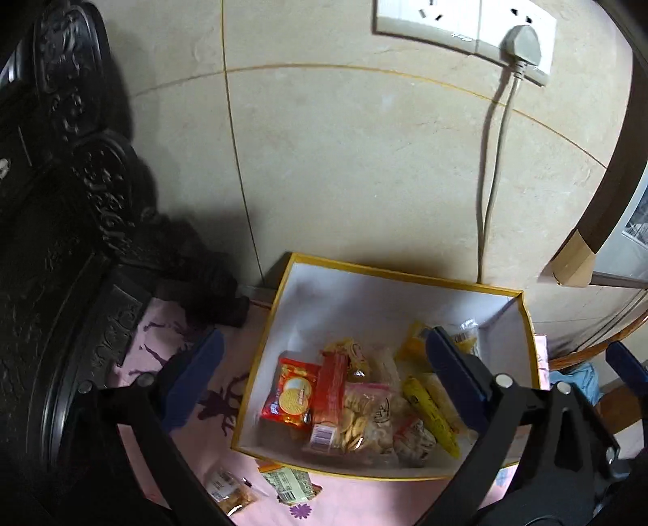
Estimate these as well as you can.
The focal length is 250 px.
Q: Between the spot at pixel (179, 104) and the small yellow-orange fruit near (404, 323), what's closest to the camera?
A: This image doesn't seem to have a small yellow-orange fruit in it.
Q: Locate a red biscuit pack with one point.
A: (290, 399)
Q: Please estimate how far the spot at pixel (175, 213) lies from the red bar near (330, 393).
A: 30.8 cm
